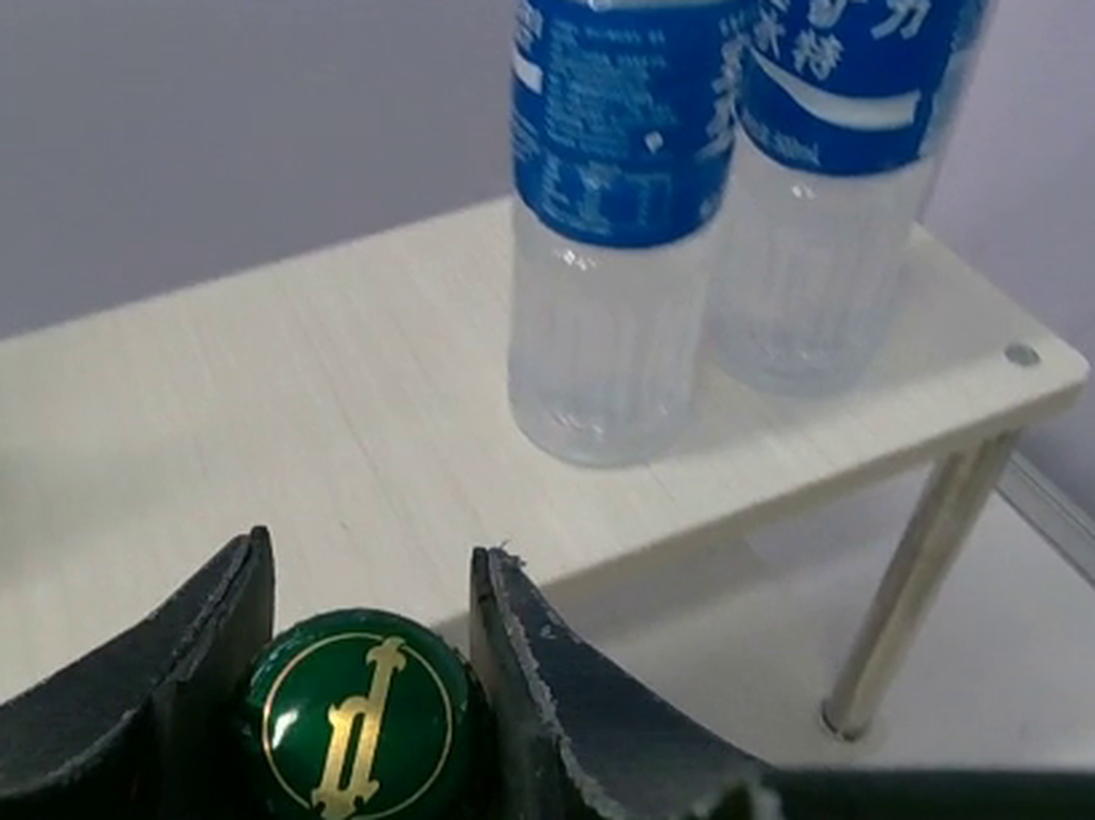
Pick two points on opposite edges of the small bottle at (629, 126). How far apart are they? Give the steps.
Actual size ≈ 6.0 cm
Endpoints: (515, 111), (732, 140)
Size in the image = sqrt((732 - 515)^2 + (140 - 111)^2) = 219 px
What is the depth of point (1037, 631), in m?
0.699
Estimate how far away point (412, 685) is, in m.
0.093
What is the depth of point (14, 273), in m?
0.599
